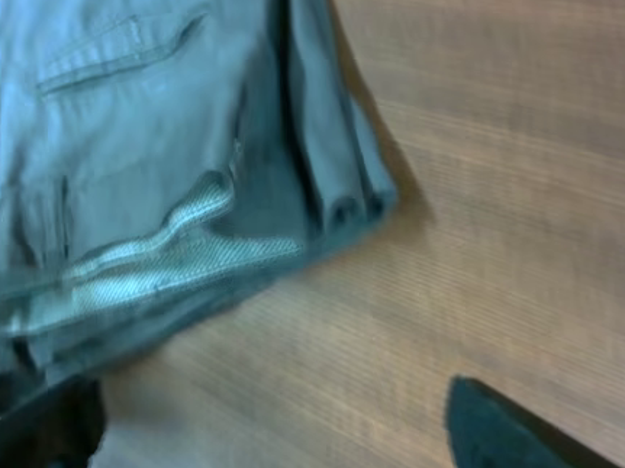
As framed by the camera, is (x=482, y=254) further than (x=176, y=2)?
No

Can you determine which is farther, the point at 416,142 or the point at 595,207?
the point at 416,142

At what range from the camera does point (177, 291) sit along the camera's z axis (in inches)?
9.11

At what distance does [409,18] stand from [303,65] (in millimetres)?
58

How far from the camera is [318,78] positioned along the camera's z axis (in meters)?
0.23

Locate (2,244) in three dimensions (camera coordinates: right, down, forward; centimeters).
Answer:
(-16.3, 0.5, 23.4)

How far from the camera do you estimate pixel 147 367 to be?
24.1 centimetres

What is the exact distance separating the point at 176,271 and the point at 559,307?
6.68 inches

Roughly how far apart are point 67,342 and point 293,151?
0.16 metres

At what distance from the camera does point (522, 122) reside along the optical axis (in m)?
0.21

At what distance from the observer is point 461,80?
0.743ft

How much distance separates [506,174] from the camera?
8.38 inches

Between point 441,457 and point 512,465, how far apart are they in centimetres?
13.6

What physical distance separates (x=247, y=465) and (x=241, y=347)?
54mm

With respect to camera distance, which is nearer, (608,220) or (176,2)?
(608,220)

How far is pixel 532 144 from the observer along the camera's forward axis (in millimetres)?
212

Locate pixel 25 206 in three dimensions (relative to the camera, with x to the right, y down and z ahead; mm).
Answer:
(-156, -15, 243)

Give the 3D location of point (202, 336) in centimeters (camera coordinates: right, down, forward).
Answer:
(-5.6, 5.2, 23.6)

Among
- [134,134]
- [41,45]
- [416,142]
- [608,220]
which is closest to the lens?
[608,220]

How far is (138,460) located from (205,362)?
0.198ft

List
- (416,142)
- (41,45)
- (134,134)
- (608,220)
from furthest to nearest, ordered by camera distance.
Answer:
(41,45) → (134,134) → (416,142) → (608,220)

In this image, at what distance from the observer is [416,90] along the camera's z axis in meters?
0.23

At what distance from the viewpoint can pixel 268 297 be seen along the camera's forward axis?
0.757ft
